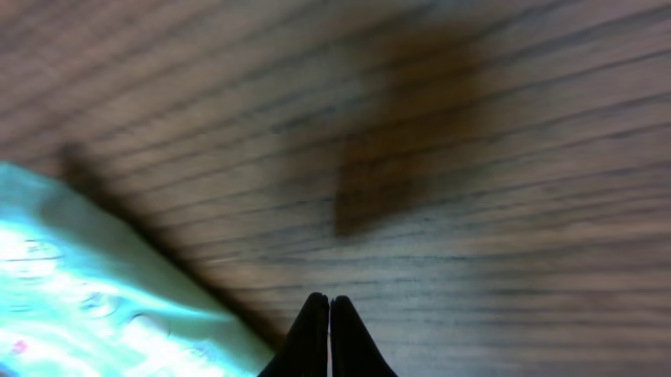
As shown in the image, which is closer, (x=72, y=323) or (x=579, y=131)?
(x=579, y=131)

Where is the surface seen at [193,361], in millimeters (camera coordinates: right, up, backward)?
(-46, -58, -112)

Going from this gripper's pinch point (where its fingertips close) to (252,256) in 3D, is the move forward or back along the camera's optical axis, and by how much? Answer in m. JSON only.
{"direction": "forward", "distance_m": 0.024}

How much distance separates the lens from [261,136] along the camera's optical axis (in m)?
0.101

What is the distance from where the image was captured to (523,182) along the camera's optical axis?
0.094 metres

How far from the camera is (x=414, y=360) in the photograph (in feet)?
0.411

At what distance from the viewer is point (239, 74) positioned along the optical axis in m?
0.095

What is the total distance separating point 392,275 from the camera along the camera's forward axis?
113 mm

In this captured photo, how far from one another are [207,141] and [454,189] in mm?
76

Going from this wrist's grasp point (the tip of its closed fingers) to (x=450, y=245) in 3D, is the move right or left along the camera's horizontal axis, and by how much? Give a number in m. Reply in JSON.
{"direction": "right", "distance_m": 0.037}

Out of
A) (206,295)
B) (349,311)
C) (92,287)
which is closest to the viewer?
(349,311)

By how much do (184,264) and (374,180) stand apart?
0.256 feet

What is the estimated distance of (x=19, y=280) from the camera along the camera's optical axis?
101 millimetres

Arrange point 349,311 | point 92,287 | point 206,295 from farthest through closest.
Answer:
point 206,295 > point 92,287 > point 349,311

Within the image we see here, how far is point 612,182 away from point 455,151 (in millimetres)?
42

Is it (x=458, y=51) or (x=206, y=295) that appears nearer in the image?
(x=458, y=51)

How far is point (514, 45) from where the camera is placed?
8.2 centimetres

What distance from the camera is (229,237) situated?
0.385 ft

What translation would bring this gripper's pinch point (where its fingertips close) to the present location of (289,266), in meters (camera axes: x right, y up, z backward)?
(-0.015, 0.007, -0.023)

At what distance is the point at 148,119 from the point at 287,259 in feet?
0.207

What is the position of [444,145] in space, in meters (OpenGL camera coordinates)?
(0.031, 0.012, -0.094)

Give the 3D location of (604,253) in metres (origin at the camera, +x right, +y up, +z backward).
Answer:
(0.079, -0.019, -0.098)

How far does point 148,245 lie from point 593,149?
0.140 meters

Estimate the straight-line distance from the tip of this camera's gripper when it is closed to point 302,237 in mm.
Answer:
27

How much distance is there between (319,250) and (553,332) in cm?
8.2

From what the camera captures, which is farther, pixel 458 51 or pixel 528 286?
pixel 528 286

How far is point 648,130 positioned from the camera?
0.275 ft
